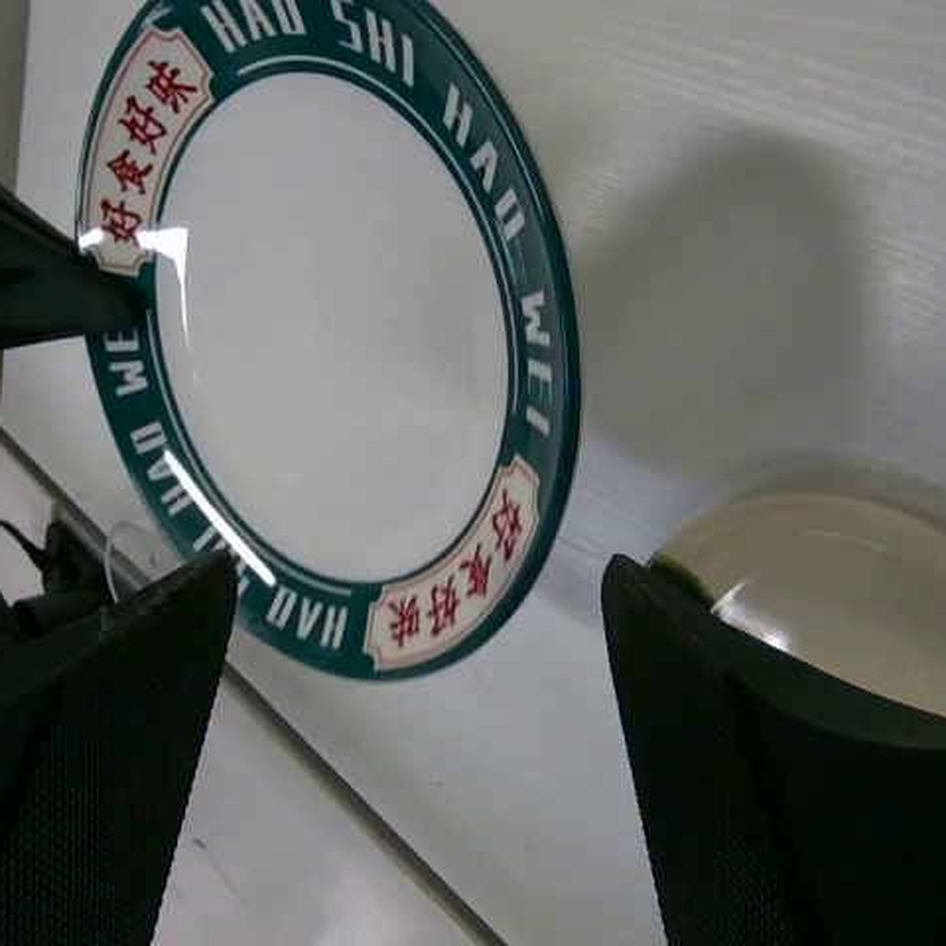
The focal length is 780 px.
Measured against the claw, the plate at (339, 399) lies left.
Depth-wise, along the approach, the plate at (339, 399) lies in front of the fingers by 8.8 cm.
